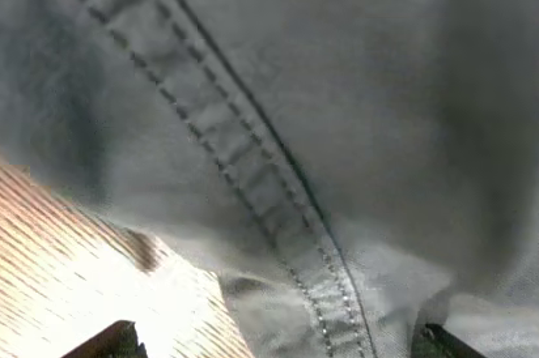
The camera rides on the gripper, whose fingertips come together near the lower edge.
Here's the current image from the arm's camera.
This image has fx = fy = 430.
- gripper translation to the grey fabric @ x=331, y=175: 1.1 cm right, 3.9 cm up, 0.6 cm forward.
